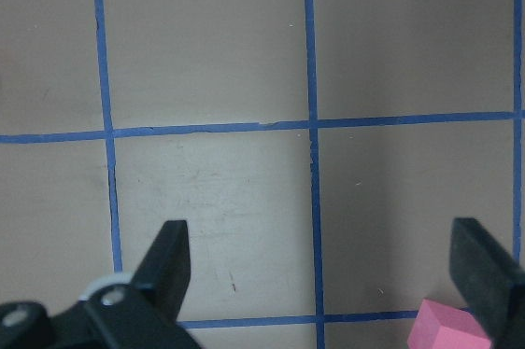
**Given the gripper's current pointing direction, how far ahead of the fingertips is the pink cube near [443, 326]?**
In the pointing direction, the distance still to close between the jaws and the pink cube near [443, 326] is 11in.

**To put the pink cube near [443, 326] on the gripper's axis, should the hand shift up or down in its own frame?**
For pointing at the pink cube near [443, 326], the required vertical shift in the end effector's frame is down.

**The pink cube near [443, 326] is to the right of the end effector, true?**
Yes.

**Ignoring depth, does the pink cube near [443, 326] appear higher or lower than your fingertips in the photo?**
In the photo, the pink cube near [443, 326] appears lower than the fingertips.

